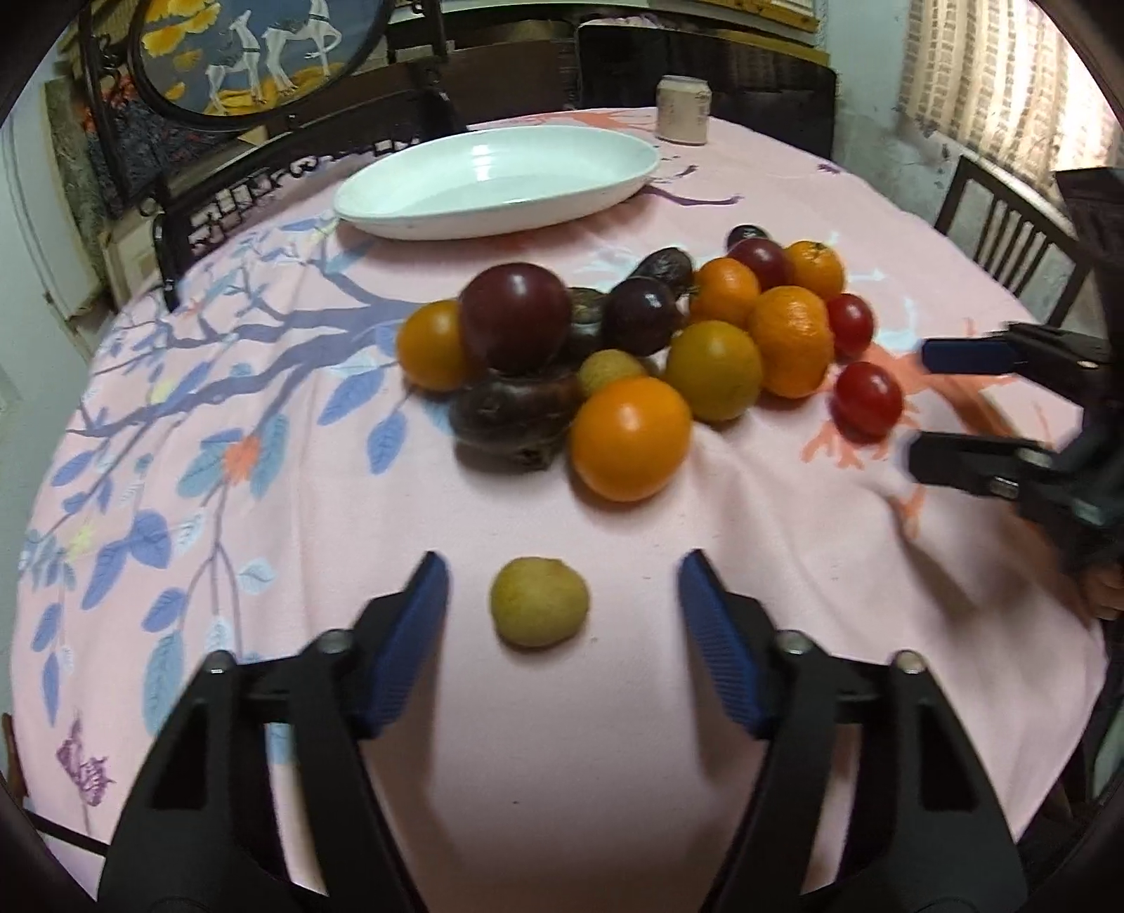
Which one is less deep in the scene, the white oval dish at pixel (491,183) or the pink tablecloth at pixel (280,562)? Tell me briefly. The pink tablecloth, it seems.
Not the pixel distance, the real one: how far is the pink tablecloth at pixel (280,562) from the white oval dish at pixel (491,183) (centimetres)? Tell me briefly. Straight line: 32.7 centimetres.
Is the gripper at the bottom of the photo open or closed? It is open, with a gap between its two fingers.
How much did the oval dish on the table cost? I can't tell its price from the photo.
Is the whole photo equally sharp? No, the gripper parts close to the camera look blurry, while the fruit in the middle is fairly clear.
